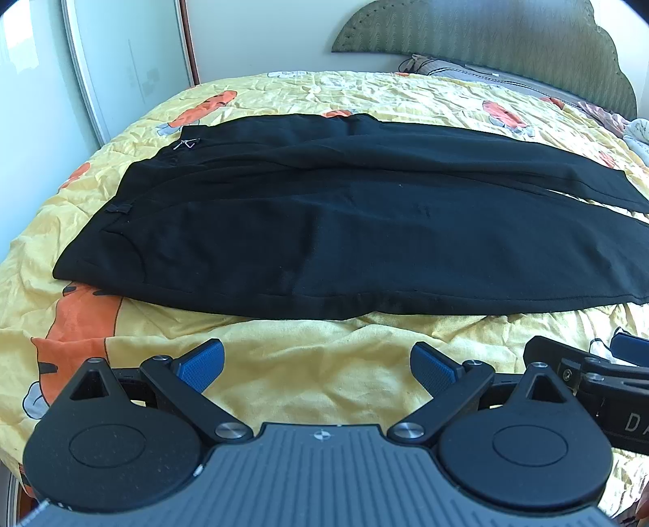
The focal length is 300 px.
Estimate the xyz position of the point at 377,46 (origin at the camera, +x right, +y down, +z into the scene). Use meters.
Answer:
(0.273, -1.078, 1.135)

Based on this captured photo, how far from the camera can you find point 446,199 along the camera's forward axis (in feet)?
0.84

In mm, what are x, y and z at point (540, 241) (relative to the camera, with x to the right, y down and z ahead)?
(195, -27, 216)

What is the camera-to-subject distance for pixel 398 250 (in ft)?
0.69

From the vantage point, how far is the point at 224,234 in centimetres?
22.7

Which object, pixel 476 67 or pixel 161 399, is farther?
pixel 476 67

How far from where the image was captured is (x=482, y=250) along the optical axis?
21.0 cm

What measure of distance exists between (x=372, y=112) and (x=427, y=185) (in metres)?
0.23

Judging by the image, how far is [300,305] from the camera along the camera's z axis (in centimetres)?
17.5

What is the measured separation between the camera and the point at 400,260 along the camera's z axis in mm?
203

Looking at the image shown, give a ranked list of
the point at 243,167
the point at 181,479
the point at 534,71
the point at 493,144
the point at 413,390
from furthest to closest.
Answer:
the point at 534,71
the point at 493,144
the point at 243,167
the point at 413,390
the point at 181,479

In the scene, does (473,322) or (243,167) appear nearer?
(473,322)

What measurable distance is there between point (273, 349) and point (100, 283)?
0.16m

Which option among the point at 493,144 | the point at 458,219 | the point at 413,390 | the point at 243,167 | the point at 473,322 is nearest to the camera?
the point at 413,390

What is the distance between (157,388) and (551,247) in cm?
29.1

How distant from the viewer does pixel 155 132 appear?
0.42 m

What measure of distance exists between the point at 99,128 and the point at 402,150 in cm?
98.6

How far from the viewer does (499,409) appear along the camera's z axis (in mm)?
62

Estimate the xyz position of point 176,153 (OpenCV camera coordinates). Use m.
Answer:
(-0.188, -0.154, 0.339)

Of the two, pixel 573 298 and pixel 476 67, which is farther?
pixel 476 67

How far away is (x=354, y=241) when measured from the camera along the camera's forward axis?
21.8cm

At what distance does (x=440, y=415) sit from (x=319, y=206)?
0.20m

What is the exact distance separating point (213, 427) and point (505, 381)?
90mm
